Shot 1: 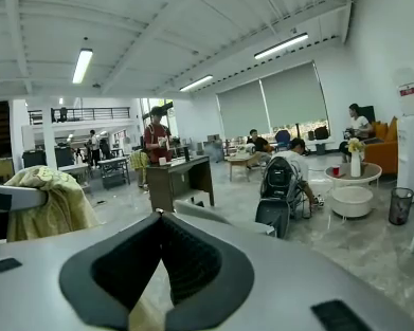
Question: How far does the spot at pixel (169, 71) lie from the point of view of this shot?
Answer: Depth: 3.58m.

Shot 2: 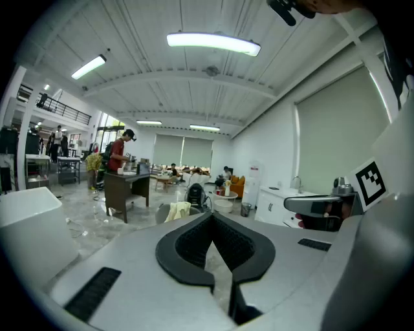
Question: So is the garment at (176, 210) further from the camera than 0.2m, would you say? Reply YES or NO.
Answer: YES.

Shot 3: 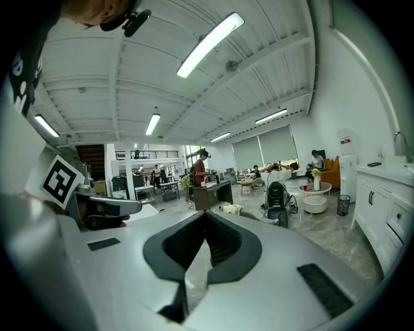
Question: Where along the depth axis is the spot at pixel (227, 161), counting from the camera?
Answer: Close to 4.86m.

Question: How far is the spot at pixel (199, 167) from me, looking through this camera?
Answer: The camera is 2.21m from the spot at pixel (199, 167).

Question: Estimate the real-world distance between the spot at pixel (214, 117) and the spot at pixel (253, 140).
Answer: They're about 2.26m apart.

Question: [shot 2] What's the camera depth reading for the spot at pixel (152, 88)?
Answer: 1.94m or so.

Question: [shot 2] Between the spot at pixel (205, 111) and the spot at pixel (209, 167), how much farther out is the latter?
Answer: The spot at pixel (209, 167) is farther by 1.59m.

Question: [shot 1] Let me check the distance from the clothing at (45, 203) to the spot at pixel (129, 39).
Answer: About 2.92m, straight-line.

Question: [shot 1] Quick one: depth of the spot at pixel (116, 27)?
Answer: It's roughly 1.51m from the lens.

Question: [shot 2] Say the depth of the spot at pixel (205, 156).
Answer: Around 4.69m.

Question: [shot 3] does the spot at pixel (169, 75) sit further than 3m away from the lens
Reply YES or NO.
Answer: NO.

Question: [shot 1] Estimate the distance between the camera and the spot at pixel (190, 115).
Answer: Roughly 4.84m.

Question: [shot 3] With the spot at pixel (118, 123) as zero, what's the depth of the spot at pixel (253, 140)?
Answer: It's 1.98m farther away.

